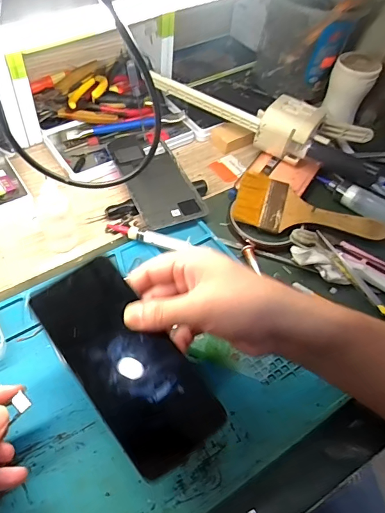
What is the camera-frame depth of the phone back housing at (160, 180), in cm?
47.7
